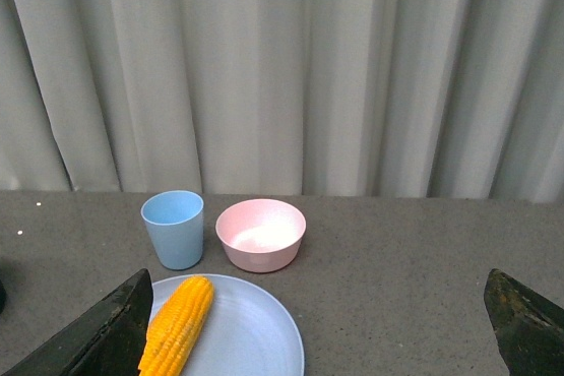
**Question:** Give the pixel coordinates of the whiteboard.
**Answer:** I don't see any whiteboard in this image.

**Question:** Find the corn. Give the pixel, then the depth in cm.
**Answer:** (171, 346), 37cm

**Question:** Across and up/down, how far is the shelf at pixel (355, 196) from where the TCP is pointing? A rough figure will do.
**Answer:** I can't spot any shelf.

